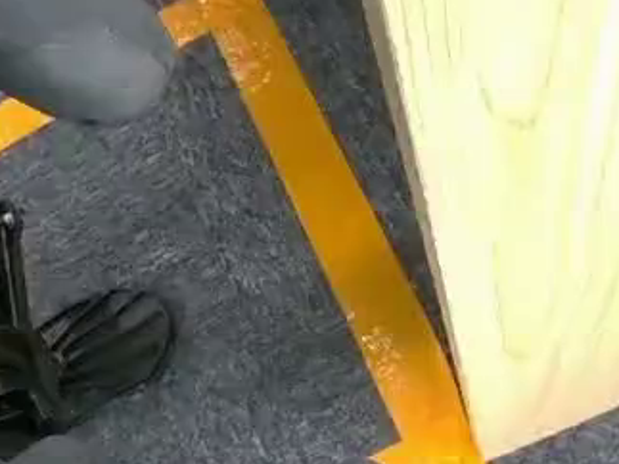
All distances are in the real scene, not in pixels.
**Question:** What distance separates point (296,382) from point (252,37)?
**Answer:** 15.7 inches

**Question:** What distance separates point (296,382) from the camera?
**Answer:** 29.9 inches

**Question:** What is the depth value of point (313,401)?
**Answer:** 29.4 inches

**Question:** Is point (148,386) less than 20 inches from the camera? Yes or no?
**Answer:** no

